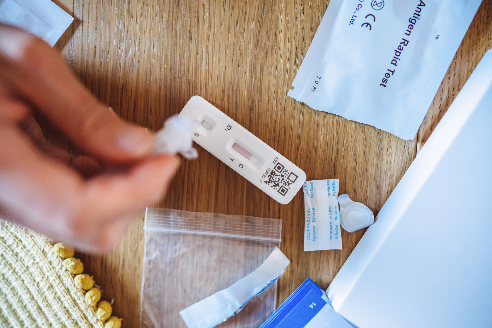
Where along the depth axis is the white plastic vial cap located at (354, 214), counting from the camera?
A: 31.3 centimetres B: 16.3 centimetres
B: 16.3 centimetres

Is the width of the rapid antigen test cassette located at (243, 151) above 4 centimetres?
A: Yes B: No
B: No

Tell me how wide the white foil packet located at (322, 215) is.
1.8 centimetres.

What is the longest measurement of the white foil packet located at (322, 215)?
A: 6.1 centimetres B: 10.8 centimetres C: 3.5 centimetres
C: 3.5 centimetres

